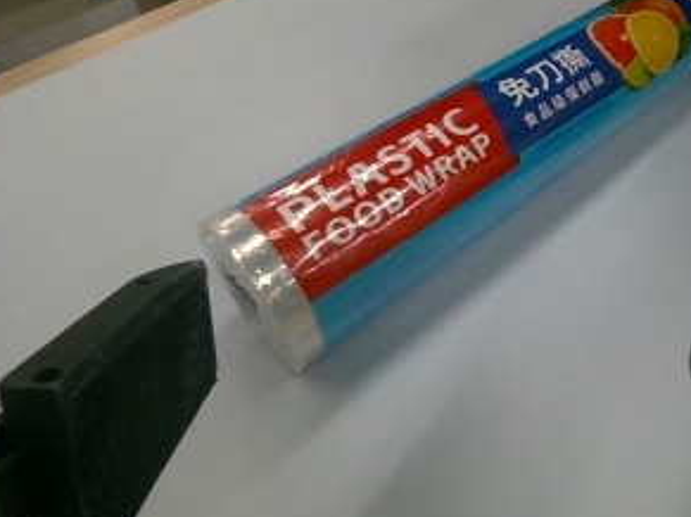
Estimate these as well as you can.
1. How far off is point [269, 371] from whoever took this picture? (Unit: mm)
Around 193 mm.
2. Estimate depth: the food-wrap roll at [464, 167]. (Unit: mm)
Around 182 mm.
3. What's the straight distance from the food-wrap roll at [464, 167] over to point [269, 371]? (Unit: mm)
Around 103 mm.
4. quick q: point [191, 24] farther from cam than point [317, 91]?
Yep.
